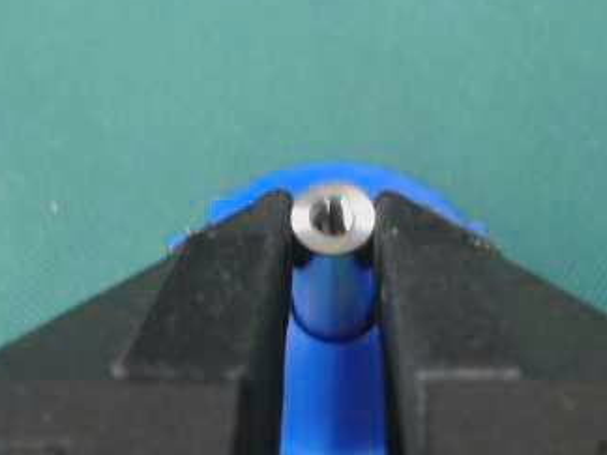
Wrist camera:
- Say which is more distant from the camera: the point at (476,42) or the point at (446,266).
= point at (476,42)
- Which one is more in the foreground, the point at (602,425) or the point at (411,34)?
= point at (602,425)
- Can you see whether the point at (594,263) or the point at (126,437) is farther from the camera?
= point at (594,263)
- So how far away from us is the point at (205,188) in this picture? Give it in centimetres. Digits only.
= 24.2
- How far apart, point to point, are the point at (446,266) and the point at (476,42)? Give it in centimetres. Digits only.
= 14.5
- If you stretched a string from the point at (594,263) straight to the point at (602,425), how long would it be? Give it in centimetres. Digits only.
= 14.8
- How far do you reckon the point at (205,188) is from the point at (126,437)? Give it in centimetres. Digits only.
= 15.6
